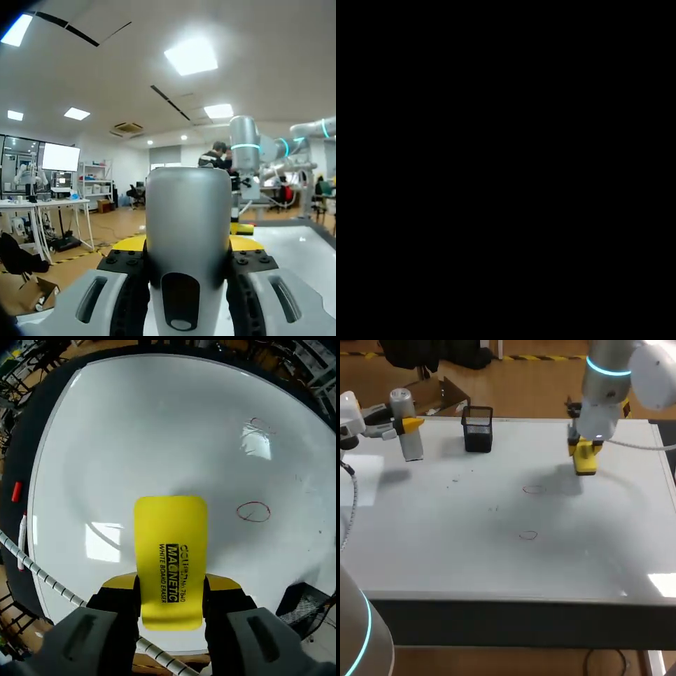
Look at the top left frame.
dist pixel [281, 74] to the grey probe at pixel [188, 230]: 9.0 ft
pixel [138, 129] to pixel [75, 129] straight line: 6.9 ft
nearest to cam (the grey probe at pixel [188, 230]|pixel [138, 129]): The grey probe at pixel [188, 230]
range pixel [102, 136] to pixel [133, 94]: 9.1 ft
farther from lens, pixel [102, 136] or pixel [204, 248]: Pixel [102, 136]
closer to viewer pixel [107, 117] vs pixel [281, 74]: Pixel [281, 74]
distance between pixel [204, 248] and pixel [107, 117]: 13.2 ft
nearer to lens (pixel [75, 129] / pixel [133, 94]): Pixel [133, 94]
